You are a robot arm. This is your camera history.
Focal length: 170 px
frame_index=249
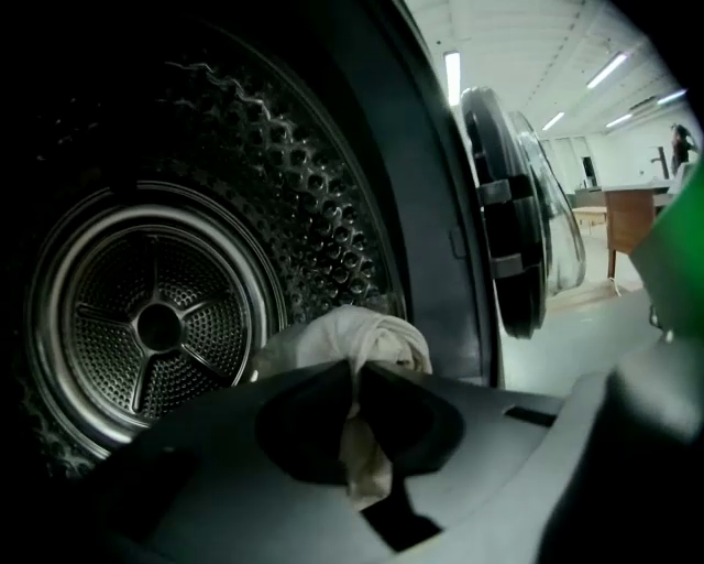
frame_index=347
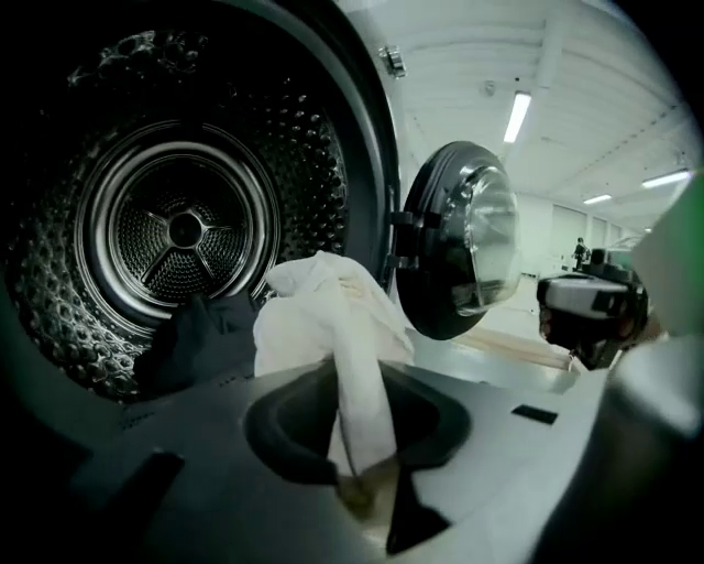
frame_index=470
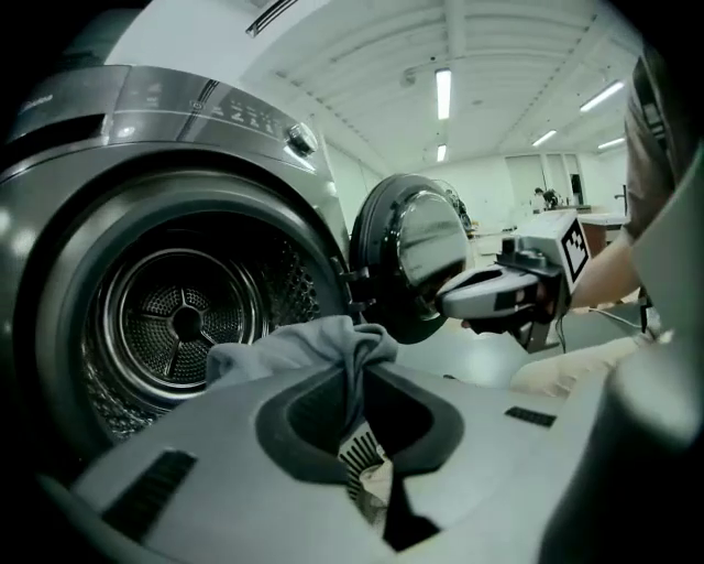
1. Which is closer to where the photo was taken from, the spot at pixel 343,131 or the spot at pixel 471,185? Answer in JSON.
{"value": "spot at pixel 343,131"}
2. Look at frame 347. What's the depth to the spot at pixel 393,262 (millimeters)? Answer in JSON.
{"value_mm": 258}
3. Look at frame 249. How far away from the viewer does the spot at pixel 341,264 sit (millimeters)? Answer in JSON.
{"value_mm": 305}
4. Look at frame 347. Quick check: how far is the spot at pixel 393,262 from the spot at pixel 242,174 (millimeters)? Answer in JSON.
{"value_mm": 514}
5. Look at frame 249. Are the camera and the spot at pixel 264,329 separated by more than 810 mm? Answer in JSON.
{"value": false}
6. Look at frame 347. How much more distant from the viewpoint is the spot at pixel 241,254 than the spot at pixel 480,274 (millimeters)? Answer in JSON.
{"value_mm": 248}
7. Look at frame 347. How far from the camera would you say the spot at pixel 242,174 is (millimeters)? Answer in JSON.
{"value_mm": 398}
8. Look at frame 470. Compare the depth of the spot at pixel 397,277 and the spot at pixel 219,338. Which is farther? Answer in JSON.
{"value": "spot at pixel 219,338"}
